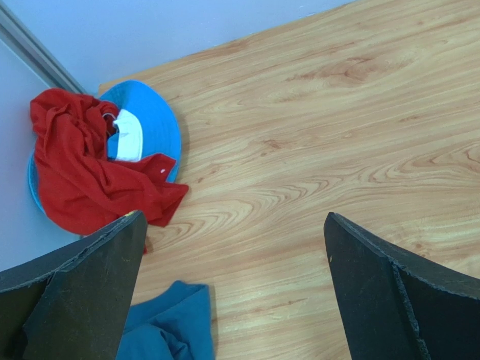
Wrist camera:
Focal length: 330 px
how far do I still have to push forward to be even with the cloth near x=167, y=333
Use millimeters. Just the number.

20

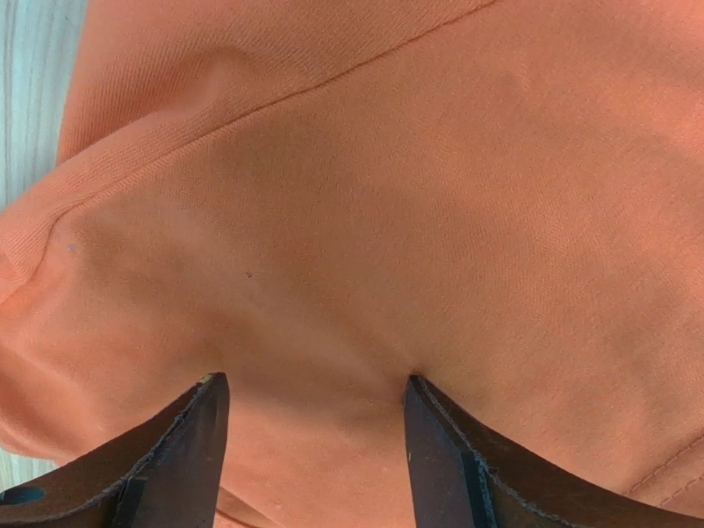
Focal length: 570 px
how far do I still have to push forward to be even with the orange cloth near x=520, y=198
Use millimeters. Just the number.

12

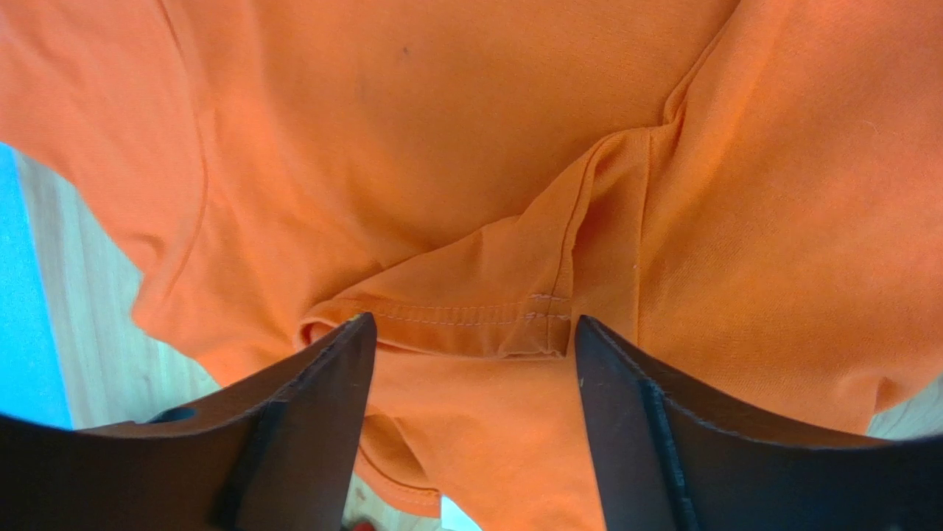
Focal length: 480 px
how far do I still have to push forward to be even with the orange t-shirt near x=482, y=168
Use millimeters. Just the number.

57

